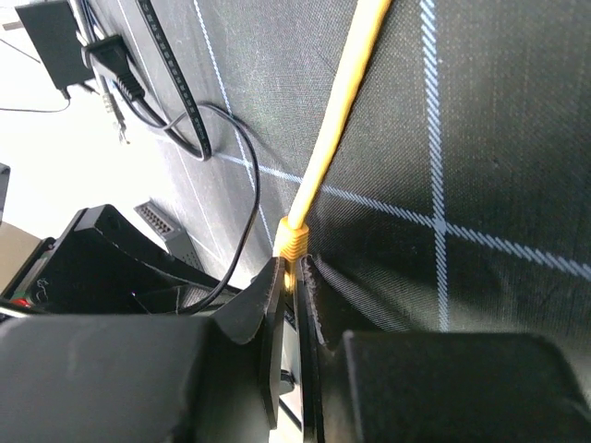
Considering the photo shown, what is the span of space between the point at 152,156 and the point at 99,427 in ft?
1.135

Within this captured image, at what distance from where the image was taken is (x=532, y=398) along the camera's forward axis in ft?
0.099

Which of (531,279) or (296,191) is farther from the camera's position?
(296,191)

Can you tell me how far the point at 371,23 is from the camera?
7.6 cm

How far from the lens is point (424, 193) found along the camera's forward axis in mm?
90

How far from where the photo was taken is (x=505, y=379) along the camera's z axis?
0.031 m

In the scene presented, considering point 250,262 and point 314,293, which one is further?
point 250,262

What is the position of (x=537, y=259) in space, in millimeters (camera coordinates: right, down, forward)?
(49, 8, 73)

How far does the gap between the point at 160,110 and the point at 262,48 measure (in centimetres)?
15.4

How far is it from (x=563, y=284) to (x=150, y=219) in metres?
0.429

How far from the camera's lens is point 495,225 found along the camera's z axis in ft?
0.255

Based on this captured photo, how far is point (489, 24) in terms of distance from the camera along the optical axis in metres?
0.061

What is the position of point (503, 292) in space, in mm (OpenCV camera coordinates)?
(48, 17, 84)

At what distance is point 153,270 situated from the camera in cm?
18.9

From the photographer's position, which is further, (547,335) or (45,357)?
(547,335)

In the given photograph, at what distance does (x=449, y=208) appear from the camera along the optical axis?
0.086m

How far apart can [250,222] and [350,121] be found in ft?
0.291
